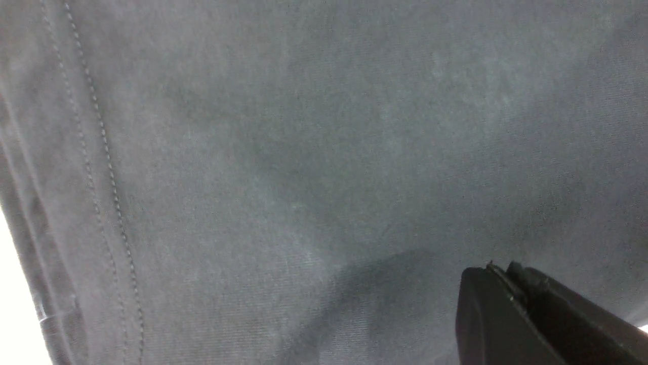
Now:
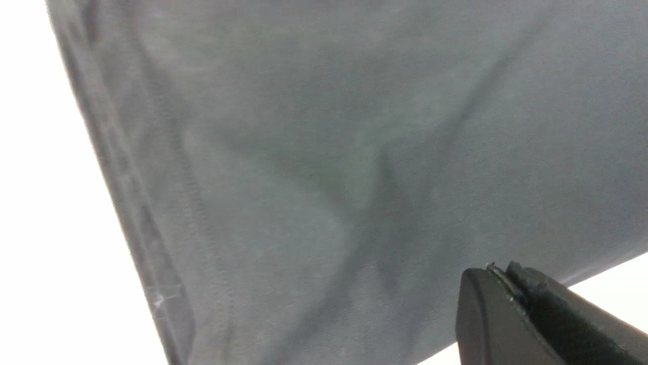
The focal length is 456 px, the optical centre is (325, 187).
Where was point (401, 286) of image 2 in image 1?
hidden
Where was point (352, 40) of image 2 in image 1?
out of view
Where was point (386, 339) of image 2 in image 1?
hidden
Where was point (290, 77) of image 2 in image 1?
out of view
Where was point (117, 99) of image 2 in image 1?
out of view
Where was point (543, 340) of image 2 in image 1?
on the gripper
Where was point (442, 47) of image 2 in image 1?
out of view
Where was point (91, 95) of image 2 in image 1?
out of view
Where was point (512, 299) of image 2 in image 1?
on the gripper
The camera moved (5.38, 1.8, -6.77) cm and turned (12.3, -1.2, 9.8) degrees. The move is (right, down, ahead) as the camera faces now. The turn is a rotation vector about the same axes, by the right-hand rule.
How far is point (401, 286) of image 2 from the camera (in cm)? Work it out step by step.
Match in image 1: hidden, so can't triangulate
Depth by eye ≈ 26.2 cm
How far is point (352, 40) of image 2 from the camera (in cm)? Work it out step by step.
Match in image 1: out of view, so can't triangulate
Depth by eye ≈ 24.7 cm
